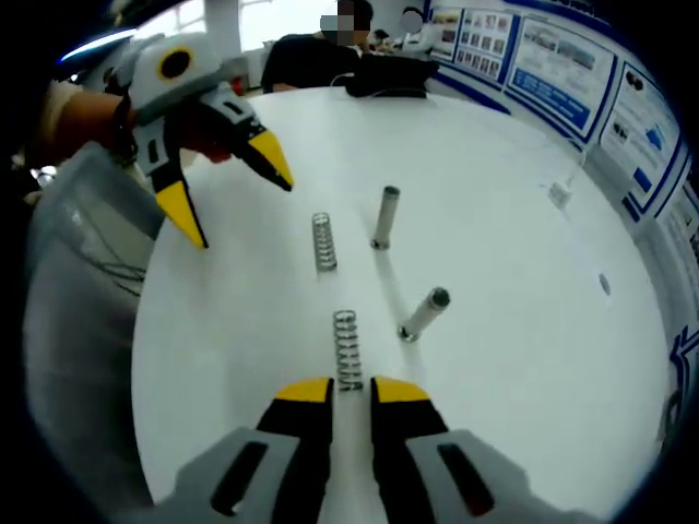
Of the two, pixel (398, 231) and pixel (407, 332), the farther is pixel (398, 231).
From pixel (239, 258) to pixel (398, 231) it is 14.1 cm.
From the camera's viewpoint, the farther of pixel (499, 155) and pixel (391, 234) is pixel (499, 155).
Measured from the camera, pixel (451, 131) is 35.8 cm away.
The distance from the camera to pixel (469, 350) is 14.8 cm.
